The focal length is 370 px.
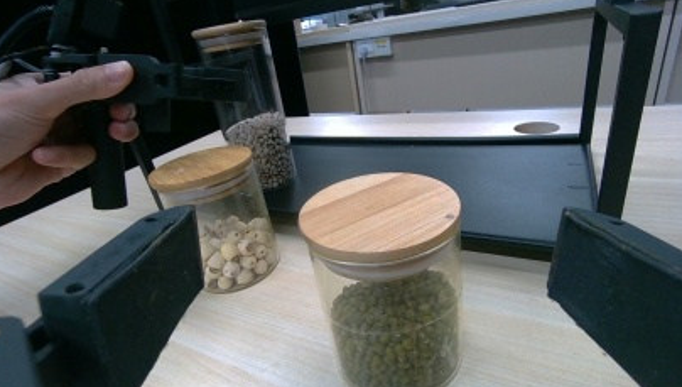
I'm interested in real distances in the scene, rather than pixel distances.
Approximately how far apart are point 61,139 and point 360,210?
258 mm

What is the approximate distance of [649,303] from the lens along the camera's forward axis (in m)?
0.07

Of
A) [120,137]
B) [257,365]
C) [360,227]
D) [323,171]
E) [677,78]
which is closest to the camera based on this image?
[360,227]

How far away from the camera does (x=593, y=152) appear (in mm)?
406

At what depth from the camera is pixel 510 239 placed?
0.897 feet

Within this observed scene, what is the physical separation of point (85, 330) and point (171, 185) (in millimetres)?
201

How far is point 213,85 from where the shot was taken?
1.010ft

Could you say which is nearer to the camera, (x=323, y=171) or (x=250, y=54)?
(x=250, y=54)

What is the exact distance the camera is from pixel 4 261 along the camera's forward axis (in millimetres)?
385

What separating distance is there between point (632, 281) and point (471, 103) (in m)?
1.99

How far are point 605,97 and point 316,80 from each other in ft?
4.87

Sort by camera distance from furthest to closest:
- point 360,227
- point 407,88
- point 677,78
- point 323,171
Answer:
point 407,88
point 677,78
point 323,171
point 360,227

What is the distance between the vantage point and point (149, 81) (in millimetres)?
286

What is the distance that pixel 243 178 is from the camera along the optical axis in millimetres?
265

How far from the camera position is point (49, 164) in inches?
10.74

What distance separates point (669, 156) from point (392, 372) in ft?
1.28

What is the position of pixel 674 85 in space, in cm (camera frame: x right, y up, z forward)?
(128.0, 41.5, 140.8)

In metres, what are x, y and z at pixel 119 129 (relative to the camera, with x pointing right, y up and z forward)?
(-0.182, 0.053, 0.298)

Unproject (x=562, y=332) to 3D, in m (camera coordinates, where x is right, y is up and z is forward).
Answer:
(0.123, -0.077, 0.203)

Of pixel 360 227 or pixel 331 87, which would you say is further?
pixel 331 87

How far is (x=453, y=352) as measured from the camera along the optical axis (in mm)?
185

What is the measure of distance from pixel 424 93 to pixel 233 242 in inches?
74.81

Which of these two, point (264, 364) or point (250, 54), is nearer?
point (264, 364)
